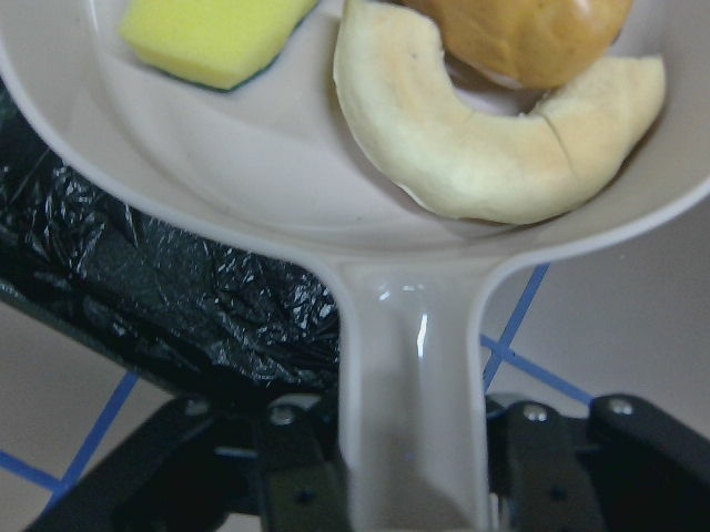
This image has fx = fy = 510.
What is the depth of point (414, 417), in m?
0.110
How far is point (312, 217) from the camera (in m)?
0.171
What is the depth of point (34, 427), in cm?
35.4
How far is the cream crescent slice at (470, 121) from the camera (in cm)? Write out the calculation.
True size ~ 9.2 cm
Opposite edges: (337, 95), (629, 152)
Size in pixels = sqrt((629 - 337)**2 + (152 - 95)**2) = 298 px
Depth = focal length * true size / size in pixels = 510 * 9.2 / 298 = 15.7 cm
